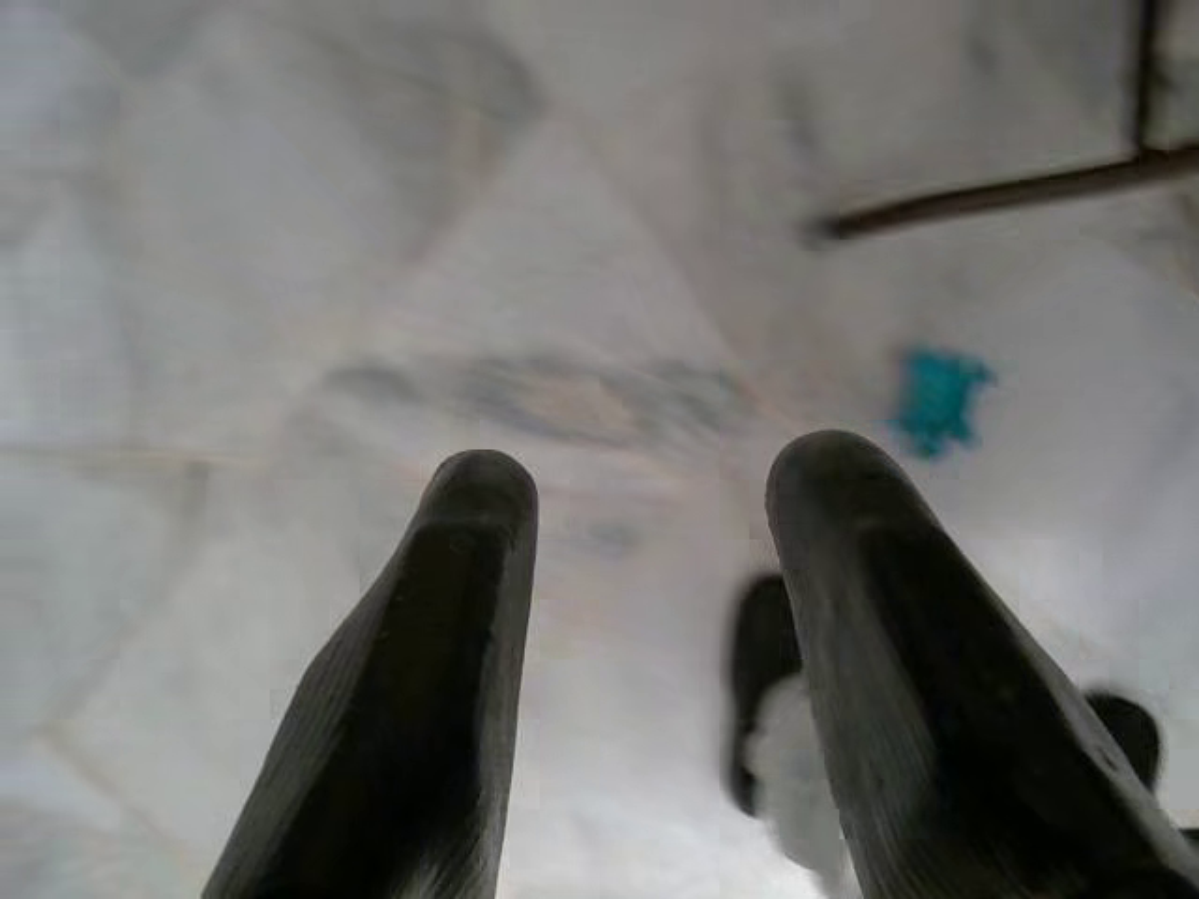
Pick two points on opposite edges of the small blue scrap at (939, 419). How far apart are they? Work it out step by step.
Real span ≈ 9.5 cm
Edges: (931, 460), (953, 353)
Apparent span = √((953 - 931)² + (460 - 353)²) = 109 px
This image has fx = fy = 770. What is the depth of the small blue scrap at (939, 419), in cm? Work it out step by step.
Distance = focal length × real span / apparent span = 770 × 9.5 / 109 = 67.1 cm
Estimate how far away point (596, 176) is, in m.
0.698
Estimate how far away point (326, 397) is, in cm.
69.2
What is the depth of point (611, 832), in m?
0.641
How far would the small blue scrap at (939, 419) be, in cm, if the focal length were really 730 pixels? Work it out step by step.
Distance = focal length × real span / apparent span = 730 × 9.5 / 109 = 63.6 cm
